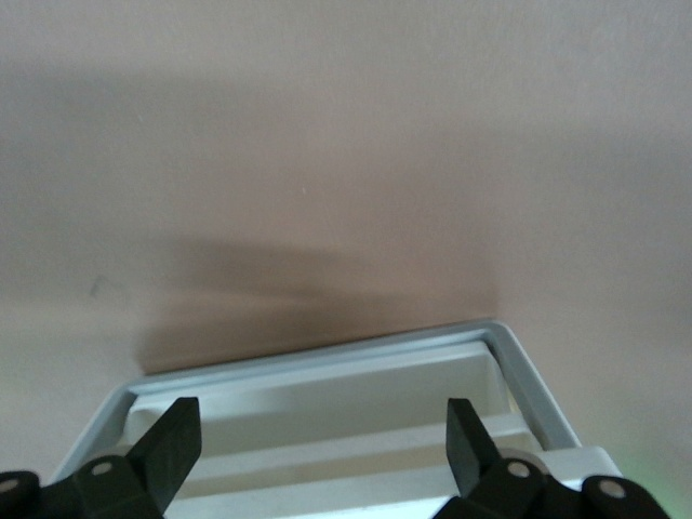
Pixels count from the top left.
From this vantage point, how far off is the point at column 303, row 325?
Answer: 0.29 m
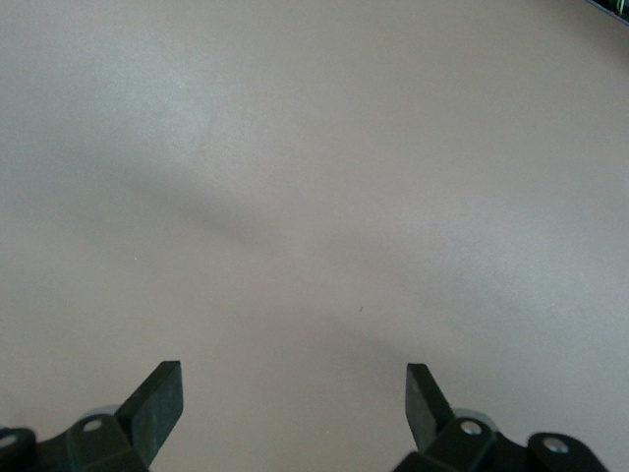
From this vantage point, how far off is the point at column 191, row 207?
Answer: 0.33 m
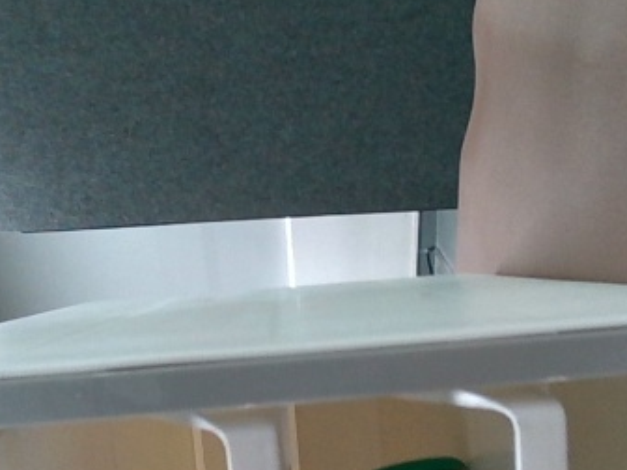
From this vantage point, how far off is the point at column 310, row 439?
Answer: 0.25 m
